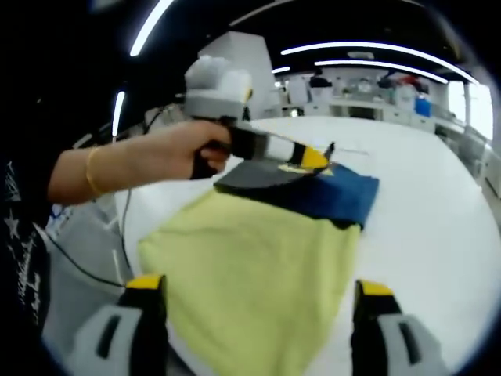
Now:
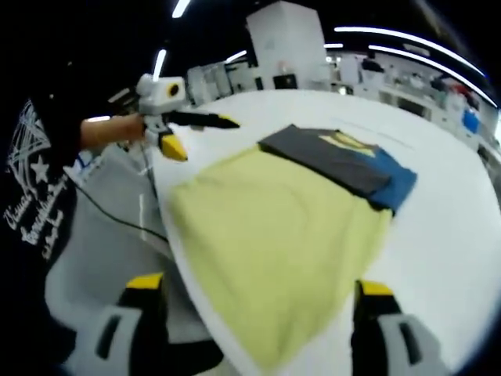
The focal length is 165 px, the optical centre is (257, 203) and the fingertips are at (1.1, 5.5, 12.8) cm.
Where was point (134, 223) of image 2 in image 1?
[112, 280]
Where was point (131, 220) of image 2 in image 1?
[108, 277]
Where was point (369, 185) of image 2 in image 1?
[331, 205]
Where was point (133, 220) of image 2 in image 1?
[110, 277]
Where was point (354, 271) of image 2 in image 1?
[331, 295]
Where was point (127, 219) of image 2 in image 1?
[103, 276]
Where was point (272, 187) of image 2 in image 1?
[233, 230]
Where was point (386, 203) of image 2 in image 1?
[352, 218]
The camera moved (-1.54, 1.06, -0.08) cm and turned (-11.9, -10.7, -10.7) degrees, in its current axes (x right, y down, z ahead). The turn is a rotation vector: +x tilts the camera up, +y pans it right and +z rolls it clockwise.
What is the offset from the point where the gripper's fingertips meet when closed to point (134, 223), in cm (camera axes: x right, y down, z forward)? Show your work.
In image 1: (112, 280)
Lens distortion: too large to triangulate
Depth by eye ~ 23.4 cm
Right of the camera ~ -22.1 cm
Down from the camera ~ 3.7 cm
From the fingertips = (right, down, depth) - fingertips = (-22.1, 3.7, 23.4) - (1.1, 5.5, 12.8) = (-23.2, -1.8, 10.6) cm
Between the fingers? no
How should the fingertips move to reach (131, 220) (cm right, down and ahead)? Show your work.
In image 1: (108, 277)
Lens distortion: too large to triangulate
Depth by eye ~ 23.4 cm
Right of the camera ~ -22.8 cm
Down from the camera ~ 3.1 cm
From the fingertips = (right, down, depth) - fingertips = (-22.8, 3.1, 23.4) - (1.1, 5.5, 12.8) = (-23.9, -2.4, 10.6) cm
Between the fingers? no
